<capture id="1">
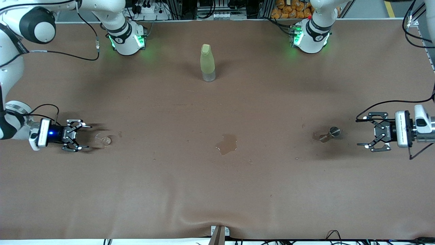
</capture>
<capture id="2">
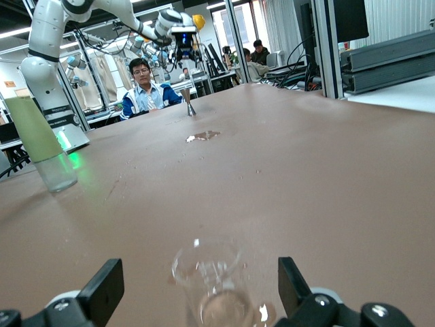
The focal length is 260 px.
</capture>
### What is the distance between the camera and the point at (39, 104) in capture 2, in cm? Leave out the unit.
108.5

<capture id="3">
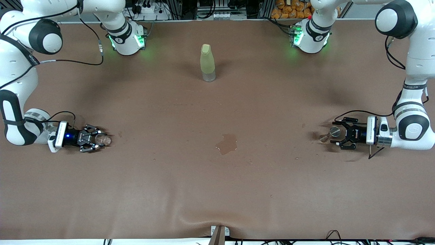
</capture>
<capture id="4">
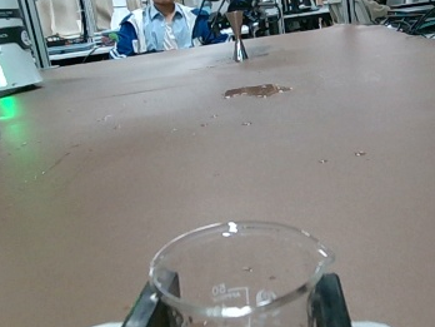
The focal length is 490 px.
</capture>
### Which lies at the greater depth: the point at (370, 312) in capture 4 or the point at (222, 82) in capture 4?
point at (222, 82) in capture 4

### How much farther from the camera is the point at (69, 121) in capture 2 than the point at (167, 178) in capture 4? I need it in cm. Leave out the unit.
72.9

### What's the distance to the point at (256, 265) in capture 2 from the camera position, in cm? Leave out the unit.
25.1

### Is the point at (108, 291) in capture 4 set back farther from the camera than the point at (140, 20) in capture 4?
No.

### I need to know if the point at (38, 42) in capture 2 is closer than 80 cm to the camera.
No.

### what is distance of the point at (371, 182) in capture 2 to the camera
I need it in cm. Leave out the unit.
32.5

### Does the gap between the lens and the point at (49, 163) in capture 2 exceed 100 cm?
No.

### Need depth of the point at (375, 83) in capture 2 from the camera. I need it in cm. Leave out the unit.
77.7

